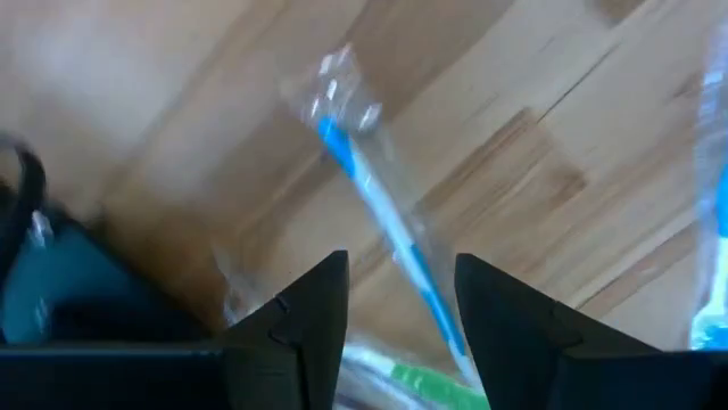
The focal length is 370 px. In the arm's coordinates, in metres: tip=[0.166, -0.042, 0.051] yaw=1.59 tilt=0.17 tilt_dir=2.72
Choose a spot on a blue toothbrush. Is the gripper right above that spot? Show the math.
Blue toothbrush: at (381, 221)
Where the gripper would land: (380, 228)
Error right in the image ≈ 0.001 m
Error up in the image ≈ 0.003 m
Image right, in the arm's axes = (cos(yaw), sin(yaw)) = (cos(1.59), sin(1.59)) = (-0.019, 1.000)
Image up, in the arm's axes = (-sin(yaw), cos(yaw)) = (-1.000, -0.019)
Move = error right · image right + error up · image up = 0.001 · (-0.019, 1.000) + 0.003 · (-1.000, -0.019) = (-0.003, 0.001) m
Target = tip + move = (0.166, -0.042) + (-0.003, 0.001) = (0.163, -0.041) m
Length of the move = √((-0.003)² + 0.001²) = 0.003 m
Lined up (within 0.02 m)? 0.003 < 0.02, so yes
